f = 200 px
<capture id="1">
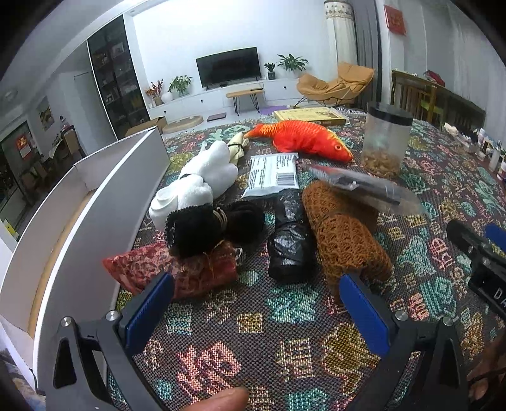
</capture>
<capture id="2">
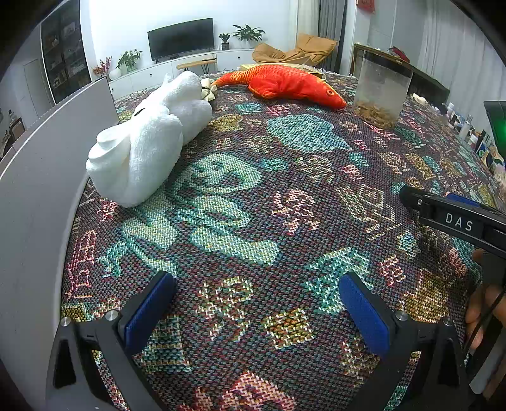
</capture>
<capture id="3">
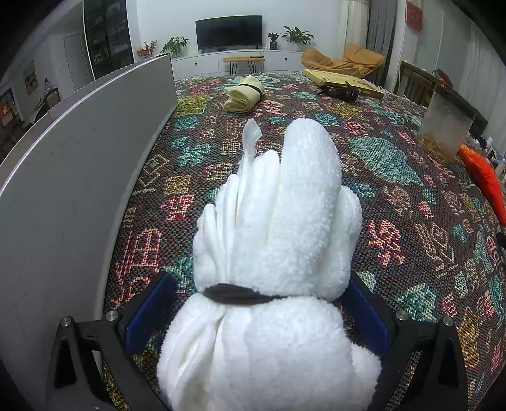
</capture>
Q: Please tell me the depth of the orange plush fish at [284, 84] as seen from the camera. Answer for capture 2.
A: About 24.9 centimetres.
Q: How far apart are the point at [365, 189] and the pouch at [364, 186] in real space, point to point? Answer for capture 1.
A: Estimated: 0.3 centimetres.
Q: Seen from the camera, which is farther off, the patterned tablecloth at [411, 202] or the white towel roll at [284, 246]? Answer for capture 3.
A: The patterned tablecloth, I'd say.
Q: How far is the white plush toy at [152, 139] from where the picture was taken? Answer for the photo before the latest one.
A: The depth is 11.4 centimetres.
